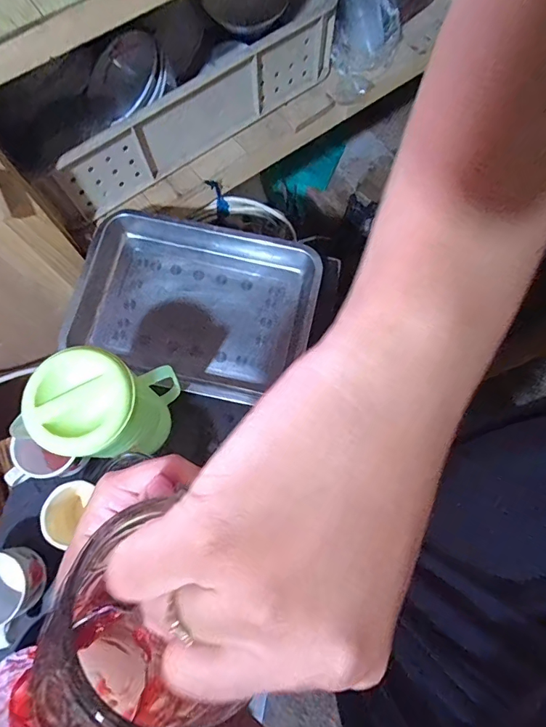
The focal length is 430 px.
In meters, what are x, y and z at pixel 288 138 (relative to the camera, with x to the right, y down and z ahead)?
(0.031, -0.440, 0.834)

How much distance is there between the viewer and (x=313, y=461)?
102 millimetres

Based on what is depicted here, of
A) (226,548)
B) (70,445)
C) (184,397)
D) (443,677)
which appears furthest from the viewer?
(184,397)

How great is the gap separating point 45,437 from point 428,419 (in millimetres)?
405

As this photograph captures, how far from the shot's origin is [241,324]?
658 mm

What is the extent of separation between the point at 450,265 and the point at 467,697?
0.633ft

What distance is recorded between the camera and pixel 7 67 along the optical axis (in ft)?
1.587

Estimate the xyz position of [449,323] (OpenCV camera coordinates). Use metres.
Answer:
(0.043, -0.010, 0.104)

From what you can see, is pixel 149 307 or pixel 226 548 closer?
pixel 226 548

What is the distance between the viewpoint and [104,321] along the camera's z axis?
656 millimetres

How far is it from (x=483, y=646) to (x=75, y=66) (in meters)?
0.967

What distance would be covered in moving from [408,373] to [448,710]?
7.14 inches

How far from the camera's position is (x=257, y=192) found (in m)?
1.299

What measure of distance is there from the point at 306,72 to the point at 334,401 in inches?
35.60

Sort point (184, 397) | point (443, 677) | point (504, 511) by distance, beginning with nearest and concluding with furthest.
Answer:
1. point (443, 677)
2. point (504, 511)
3. point (184, 397)

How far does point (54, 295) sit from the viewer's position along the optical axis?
2.676 ft

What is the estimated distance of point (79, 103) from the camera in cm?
79.2

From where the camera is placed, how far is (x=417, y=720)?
0.206 m

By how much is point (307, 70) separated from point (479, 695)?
93.8cm

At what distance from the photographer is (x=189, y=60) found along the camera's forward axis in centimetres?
85.3

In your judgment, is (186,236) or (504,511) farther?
(186,236)

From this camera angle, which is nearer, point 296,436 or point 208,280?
point 296,436

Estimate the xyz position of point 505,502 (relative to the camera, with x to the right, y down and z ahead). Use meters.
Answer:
(0.124, 0.074, 0.226)
